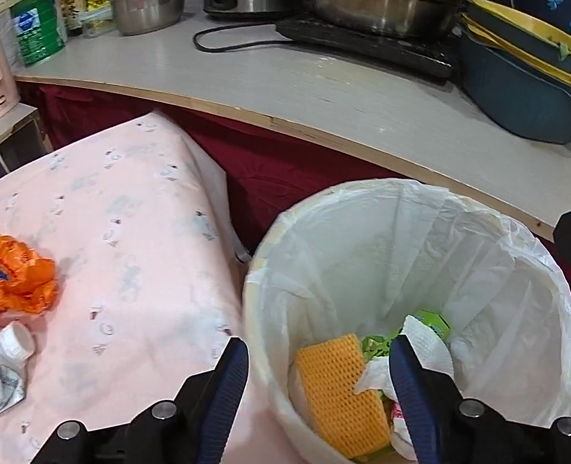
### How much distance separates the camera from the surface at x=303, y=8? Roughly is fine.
Close to 65 centimeters.

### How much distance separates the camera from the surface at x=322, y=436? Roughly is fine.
Close to 28 centimeters.

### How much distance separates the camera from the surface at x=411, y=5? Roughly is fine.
Close to 39 centimeters.

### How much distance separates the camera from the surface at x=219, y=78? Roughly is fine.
Close to 41 centimeters.

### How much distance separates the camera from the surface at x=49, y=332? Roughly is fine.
Close to 21 centimeters.

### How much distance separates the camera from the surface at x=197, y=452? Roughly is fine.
Close to 6 centimeters.

